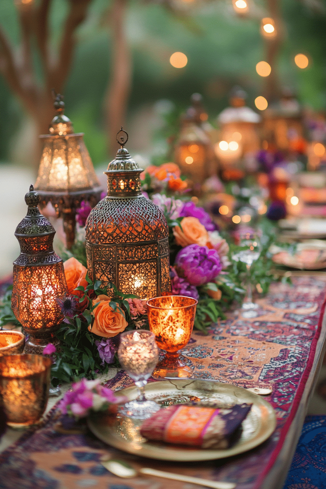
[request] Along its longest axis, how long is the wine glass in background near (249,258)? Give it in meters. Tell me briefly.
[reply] I'd guess 0.22 metres.
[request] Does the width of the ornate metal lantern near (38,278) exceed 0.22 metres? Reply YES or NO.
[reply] NO.
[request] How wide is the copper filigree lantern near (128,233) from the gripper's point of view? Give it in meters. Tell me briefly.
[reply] Around 0.17 metres across.
